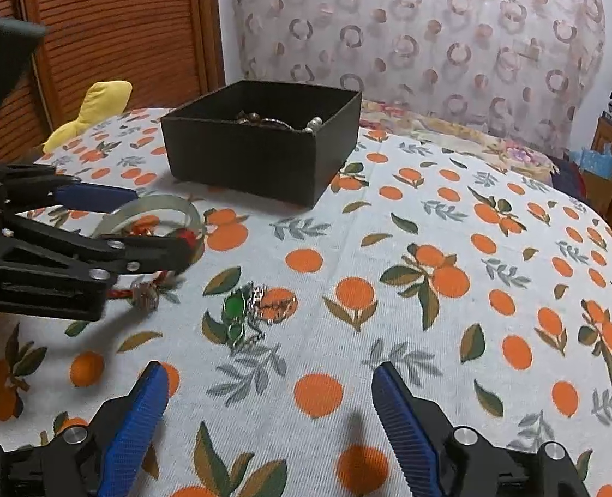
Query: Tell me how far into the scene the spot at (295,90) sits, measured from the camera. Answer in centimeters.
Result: 30cm
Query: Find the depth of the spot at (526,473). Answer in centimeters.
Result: 6cm
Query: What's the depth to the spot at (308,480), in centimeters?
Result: 10cm
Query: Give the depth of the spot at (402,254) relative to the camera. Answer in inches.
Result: 8in
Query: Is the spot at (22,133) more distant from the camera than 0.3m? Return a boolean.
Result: True
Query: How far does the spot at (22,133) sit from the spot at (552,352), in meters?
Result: 1.06m
